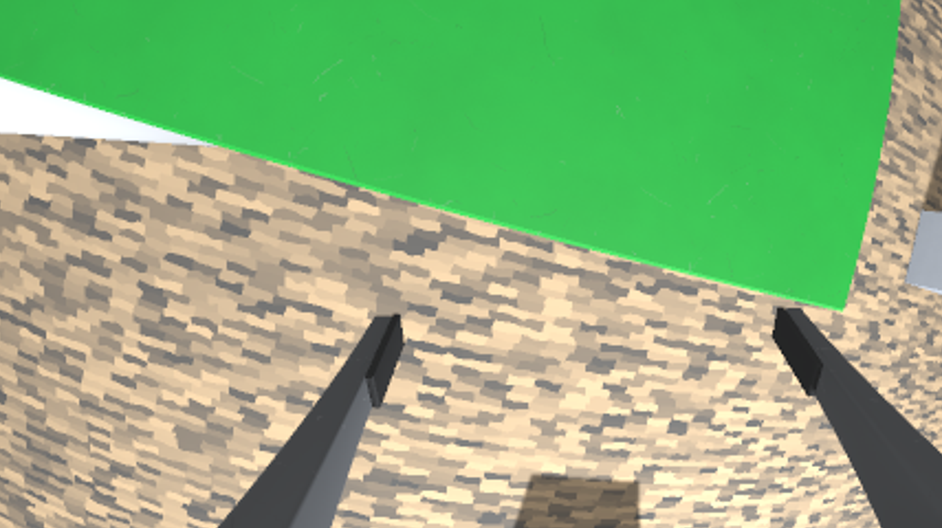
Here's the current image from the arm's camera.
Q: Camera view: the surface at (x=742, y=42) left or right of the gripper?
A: Right
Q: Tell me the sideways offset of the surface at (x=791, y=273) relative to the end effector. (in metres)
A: Right 0.137 m
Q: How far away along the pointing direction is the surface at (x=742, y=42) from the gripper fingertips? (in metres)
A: 0.197 m
